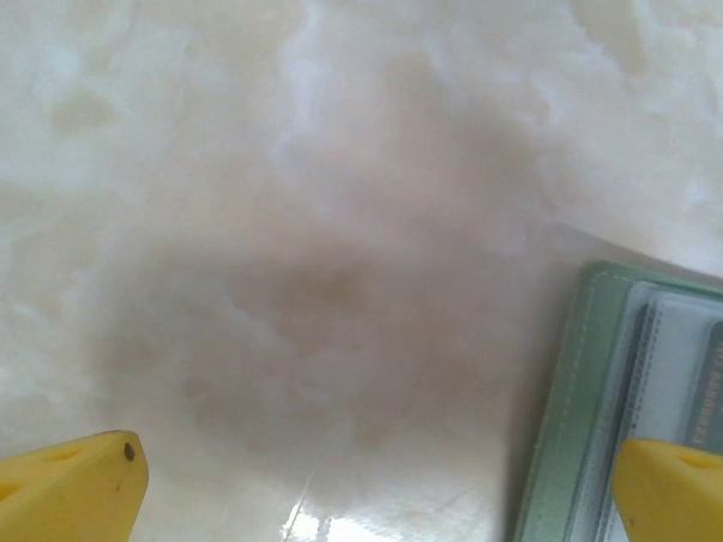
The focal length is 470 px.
[INFO] the sage-green card holder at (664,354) L-R distance from jaws (meters): right by 0.068
[INFO] forward gap from the fingertips along the tool axis to the sage-green card holder (meters): 0.025
